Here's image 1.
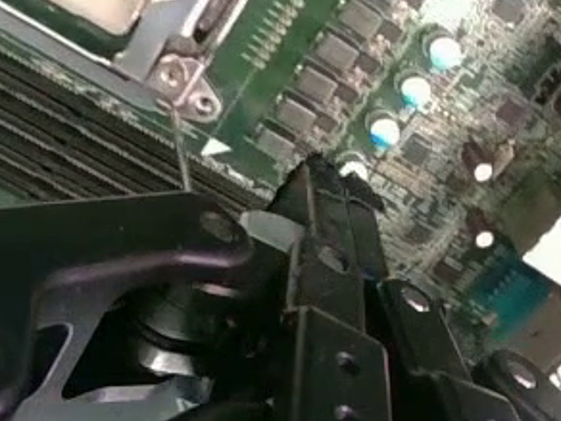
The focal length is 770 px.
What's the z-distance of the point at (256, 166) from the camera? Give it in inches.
8.8 inches
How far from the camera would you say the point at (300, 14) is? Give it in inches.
8.0 inches
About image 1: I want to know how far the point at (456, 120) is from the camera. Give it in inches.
8.5 inches
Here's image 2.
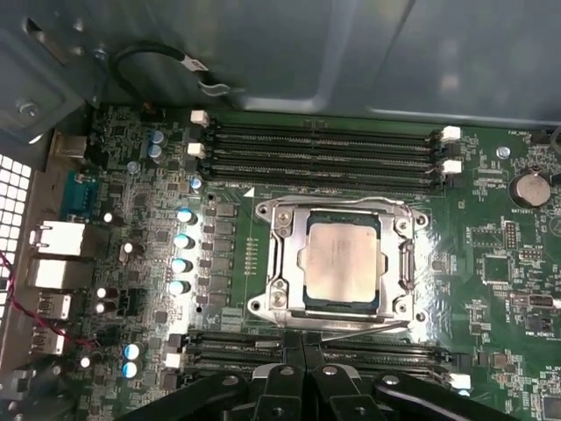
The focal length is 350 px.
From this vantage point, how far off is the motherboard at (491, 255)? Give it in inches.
8.0 inches
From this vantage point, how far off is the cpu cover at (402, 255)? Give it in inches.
7.8 inches
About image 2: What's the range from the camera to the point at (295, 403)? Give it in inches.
3.5 inches
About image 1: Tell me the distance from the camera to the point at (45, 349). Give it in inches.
3.6 inches
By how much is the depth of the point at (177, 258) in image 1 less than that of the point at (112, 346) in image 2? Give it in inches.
3.7 inches
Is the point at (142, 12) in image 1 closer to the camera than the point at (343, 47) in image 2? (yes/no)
No
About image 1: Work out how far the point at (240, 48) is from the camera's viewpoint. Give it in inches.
8.2 inches
